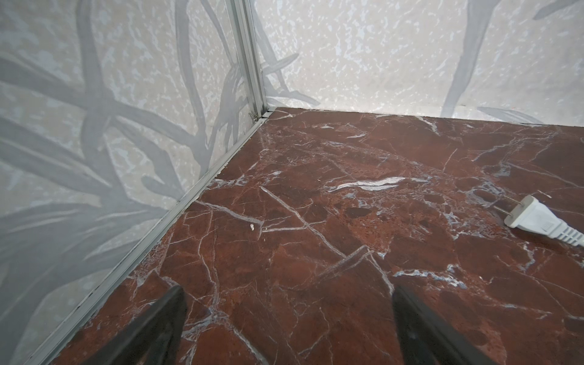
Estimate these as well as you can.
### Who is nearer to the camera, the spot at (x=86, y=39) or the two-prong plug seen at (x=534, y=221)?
the two-prong plug seen at (x=534, y=221)

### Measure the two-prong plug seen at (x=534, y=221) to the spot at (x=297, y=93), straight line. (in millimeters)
414 mm

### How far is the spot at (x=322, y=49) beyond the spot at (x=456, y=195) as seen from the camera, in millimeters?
159 mm

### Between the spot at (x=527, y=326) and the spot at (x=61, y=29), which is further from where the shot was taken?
the spot at (x=61, y=29)

